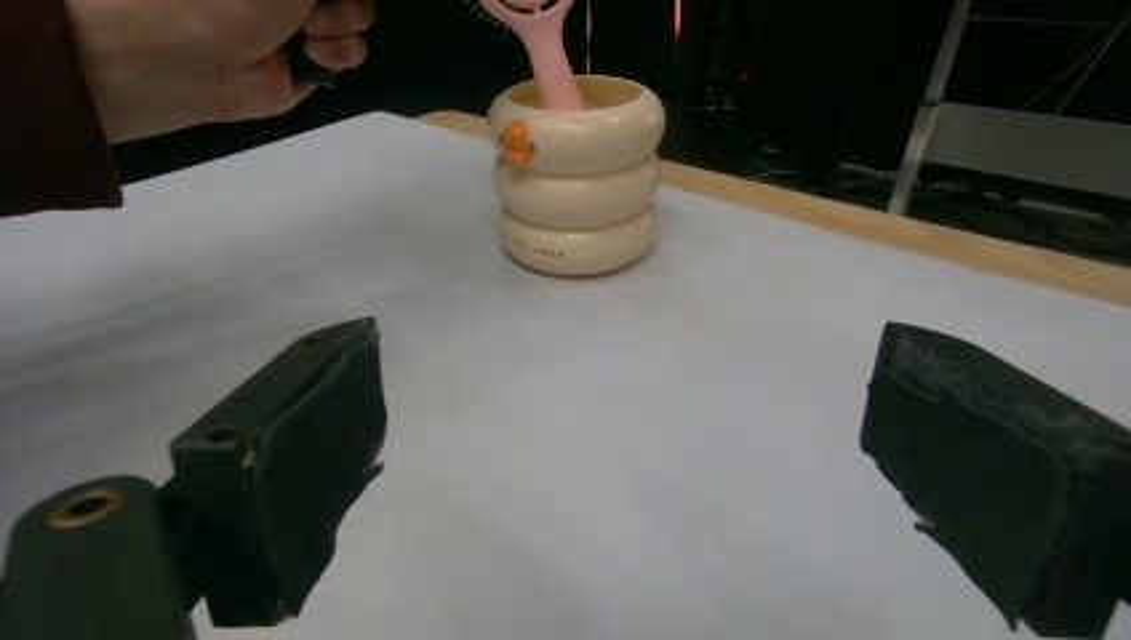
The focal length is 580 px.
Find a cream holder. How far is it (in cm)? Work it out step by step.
Pixel: (580, 161)
Endpoints: (494, 174), (660, 174)
Span in pixels = 660 - 494 = 166 px
Actual span ≈ 9.5 cm
Depth = focal length × actual span / span in pixels = 580 × 9.5 / 166 = 33.2 cm
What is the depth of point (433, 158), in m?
0.53
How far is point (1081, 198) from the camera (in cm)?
168.1
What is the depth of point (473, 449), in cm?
24.4
